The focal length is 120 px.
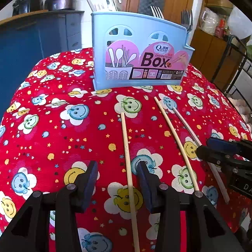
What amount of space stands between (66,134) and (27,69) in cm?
59.8

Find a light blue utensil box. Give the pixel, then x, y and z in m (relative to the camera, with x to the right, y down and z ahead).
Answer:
[138,52], at (0.021, -0.110, 0.155)

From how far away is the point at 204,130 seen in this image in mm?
172

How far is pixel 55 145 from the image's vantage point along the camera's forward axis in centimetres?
12.3

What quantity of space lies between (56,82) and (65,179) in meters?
0.198

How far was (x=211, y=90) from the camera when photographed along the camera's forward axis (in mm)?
250

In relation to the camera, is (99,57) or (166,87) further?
(166,87)

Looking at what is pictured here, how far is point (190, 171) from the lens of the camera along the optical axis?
12.3 centimetres

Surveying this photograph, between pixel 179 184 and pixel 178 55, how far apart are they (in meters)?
0.204

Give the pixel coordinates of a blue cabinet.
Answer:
(14, 48)

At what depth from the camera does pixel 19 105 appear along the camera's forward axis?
0.168 meters

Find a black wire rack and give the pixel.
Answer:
(241,68)

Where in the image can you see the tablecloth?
(47, 124)

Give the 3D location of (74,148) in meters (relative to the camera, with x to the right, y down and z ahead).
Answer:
(-0.059, 0.025, 0.127)

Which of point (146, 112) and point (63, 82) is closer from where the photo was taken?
point (146, 112)

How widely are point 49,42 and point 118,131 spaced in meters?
0.826

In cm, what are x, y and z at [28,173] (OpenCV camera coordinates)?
(-11.2, 5.4, 9.6)

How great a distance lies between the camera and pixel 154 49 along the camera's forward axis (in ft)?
0.504

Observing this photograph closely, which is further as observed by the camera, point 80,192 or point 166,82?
point 166,82

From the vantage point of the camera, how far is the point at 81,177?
0.086 metres

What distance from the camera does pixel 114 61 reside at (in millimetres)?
159
